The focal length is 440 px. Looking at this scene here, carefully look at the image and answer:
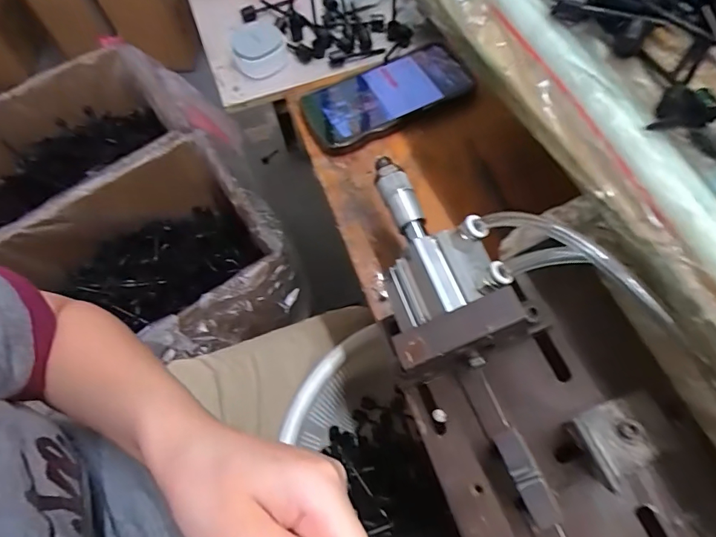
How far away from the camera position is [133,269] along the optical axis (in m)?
0.800

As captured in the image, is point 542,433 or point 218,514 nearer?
point 218,514

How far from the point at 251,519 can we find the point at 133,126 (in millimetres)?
1005

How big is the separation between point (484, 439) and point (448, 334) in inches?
3.62

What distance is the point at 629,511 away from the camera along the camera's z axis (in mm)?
241

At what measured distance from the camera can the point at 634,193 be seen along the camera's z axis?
0.708 ft

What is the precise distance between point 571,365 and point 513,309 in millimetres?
78

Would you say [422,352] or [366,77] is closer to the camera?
[422,352]

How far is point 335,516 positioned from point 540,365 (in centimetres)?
16.3

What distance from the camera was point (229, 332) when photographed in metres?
0.672

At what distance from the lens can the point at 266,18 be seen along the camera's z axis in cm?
48.7

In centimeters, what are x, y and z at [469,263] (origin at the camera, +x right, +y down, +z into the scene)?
(6.6, -0.3, 26.2)

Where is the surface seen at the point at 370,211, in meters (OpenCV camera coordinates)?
(0.011, -0.051, 0.390)

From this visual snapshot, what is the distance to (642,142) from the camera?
0.707ft

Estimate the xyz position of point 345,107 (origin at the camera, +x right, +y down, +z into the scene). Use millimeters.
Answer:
(-12, -156, 427)

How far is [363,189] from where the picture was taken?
0.400 meters

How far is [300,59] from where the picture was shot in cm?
47.0

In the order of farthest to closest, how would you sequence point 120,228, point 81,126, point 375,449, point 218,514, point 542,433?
point 81,126
point 120,228
point 375,449
point 542,433
point 218,514

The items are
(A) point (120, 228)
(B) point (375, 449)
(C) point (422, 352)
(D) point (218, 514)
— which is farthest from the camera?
(A) point (120, 228)

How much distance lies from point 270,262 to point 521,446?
48.8 centimetres

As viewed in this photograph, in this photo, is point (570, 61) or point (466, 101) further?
point (466, 101)

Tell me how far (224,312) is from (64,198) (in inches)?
14.24

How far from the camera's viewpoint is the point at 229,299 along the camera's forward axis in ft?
2.135
